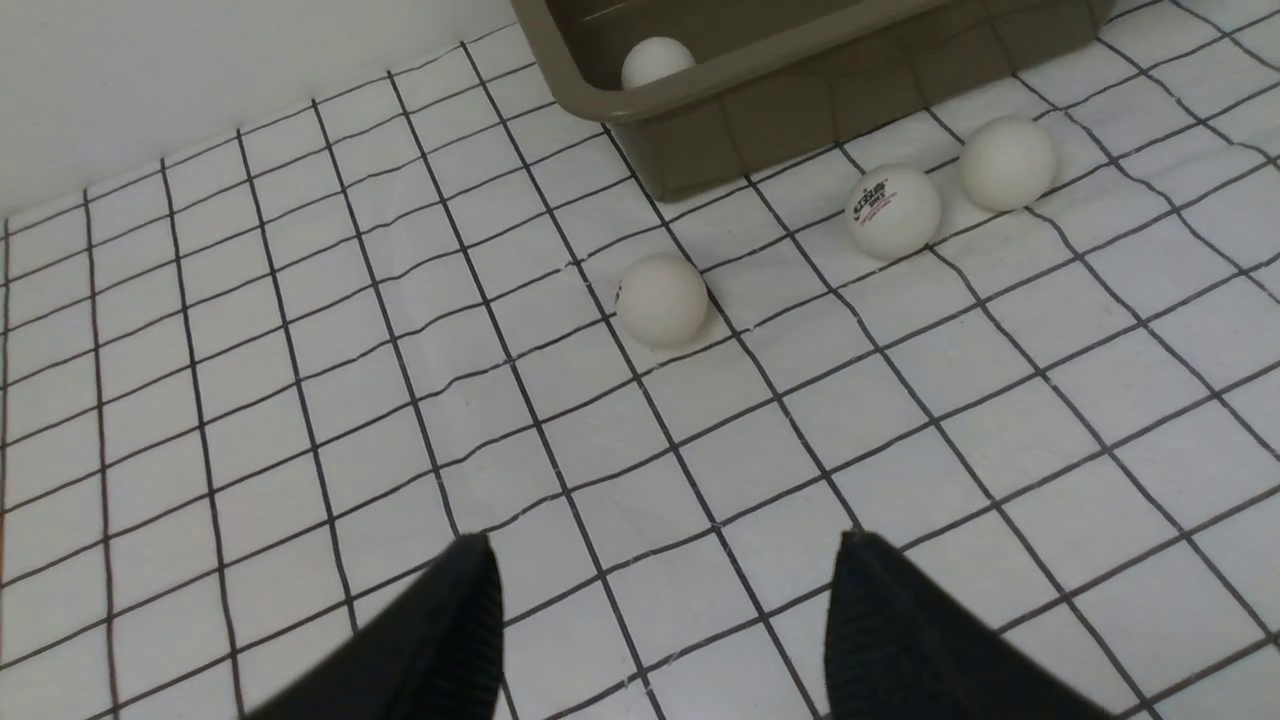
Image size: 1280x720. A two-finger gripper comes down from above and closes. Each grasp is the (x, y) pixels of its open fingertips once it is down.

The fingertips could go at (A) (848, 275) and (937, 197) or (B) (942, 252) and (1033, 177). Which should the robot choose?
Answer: A

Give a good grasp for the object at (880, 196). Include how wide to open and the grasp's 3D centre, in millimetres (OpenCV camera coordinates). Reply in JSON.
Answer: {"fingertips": [[820, 230], [964, 237]], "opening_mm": 62, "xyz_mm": [109, -61, 402]}

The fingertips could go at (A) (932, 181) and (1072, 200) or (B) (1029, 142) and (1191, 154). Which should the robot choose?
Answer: A

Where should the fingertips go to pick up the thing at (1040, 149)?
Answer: [[933, 173], [1075, 193]]

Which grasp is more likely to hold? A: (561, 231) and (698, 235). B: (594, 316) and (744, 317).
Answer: B

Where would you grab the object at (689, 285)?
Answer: [[601, 333], [733, 302]]

